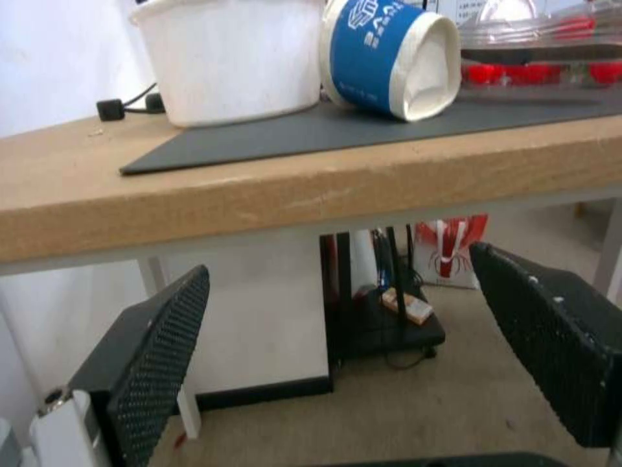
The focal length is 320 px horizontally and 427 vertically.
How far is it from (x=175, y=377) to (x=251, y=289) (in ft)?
2.739

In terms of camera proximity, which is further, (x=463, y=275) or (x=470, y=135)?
(x=463, y=275)

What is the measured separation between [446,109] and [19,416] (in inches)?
47.83

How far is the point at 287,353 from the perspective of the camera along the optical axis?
0.987 metres

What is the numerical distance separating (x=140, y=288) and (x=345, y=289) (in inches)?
24.96

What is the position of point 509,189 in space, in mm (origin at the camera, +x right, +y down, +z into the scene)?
(104, -19, 164)

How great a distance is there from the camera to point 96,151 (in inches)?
11.07

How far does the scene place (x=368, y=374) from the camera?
1.077m

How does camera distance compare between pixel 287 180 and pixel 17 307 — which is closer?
pixel 287 180

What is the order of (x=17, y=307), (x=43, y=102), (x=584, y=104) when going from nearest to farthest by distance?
(x=584, y=104) → (x=43, y=102) → (x=17, y=307)

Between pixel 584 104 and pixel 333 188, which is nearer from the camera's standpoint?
pixel 333 188

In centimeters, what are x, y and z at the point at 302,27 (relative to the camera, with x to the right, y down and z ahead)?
(-1.0, -15.5, 30.6)

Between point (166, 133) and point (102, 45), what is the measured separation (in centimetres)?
55.4

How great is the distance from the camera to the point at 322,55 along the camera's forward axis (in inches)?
11.36

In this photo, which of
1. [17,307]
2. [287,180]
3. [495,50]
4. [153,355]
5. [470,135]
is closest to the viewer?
[153,355]

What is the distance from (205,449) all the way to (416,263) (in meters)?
1.025

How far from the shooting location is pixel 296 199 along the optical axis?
0.530ft

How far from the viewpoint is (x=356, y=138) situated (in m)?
0.204

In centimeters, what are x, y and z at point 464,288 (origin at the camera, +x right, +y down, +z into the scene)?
(68.3, 17.1, 140.6)

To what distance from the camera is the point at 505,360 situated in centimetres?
106.8

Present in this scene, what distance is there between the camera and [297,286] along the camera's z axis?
919 millimetres

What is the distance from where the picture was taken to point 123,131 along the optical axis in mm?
380

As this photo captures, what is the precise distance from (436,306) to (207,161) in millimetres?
1311
